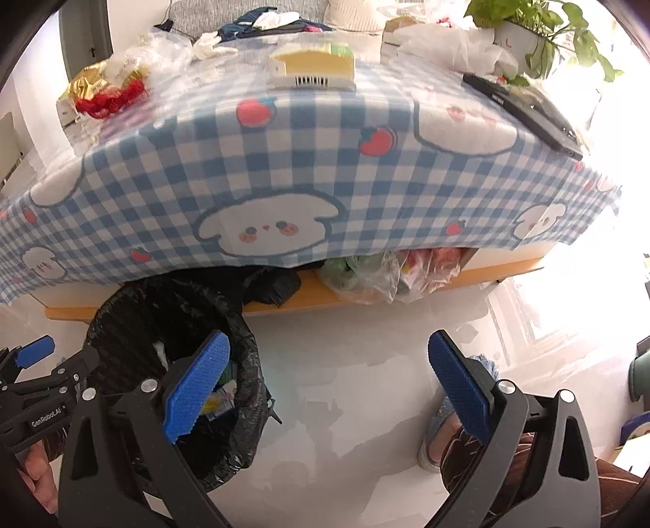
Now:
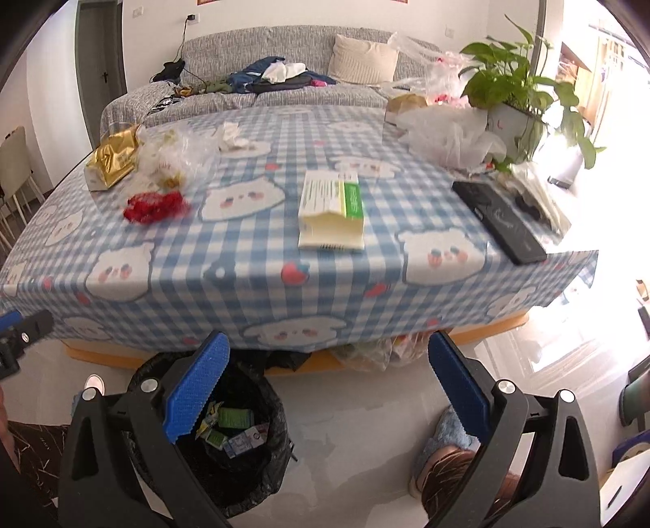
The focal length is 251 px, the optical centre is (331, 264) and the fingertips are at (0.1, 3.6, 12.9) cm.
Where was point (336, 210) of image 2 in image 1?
[318, 49]
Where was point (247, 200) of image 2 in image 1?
[215, 76]
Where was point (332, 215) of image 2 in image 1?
[312, 54]
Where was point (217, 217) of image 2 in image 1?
[177, 91]
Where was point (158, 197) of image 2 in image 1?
[118, 91]
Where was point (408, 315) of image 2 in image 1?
[423, 208]
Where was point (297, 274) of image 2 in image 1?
[259, 108]
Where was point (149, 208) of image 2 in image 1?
[106, 100]
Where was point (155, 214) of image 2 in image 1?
[112, 107]
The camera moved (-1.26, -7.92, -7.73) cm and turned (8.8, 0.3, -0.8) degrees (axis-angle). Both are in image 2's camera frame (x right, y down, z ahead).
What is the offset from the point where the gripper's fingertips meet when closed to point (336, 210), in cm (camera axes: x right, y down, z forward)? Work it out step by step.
In image 1: (318, 49)
Lens distortion: too large to triangulate
Estimated depth: about 22.6 cm
Right of the camera = (x - centre x) * depth / focal length = (336 - 331) * 22.6 / 251 = 0.5 cm
Down from the camera = (y - centre y) * depth / focal length = (210 - 264) * 22.6 / 251 = -4.9 cm
From the fingertips = (right, down, depth) - fingertips = (0.5, -4.9, 22.6) - (0.1, 3.6, 12.9) = (0.4, -8.5, 9.7) cm
Between the fingers? no
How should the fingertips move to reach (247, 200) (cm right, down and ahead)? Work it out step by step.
In image 1: (215, 76)
Lens distortion: too large to triangulate
Estimated depth: about 27.0 cm
Right of the camera: about -9.6 cm
Down from the camera: about -7.3 cm
From the fingertips = (right, down, depth) - fingertips = (-9.6, -7.3, 27.0) - (0.1, 3.6, 12.9) = (-9.7, -10.9, 14.1) cm
Between the fingers? no
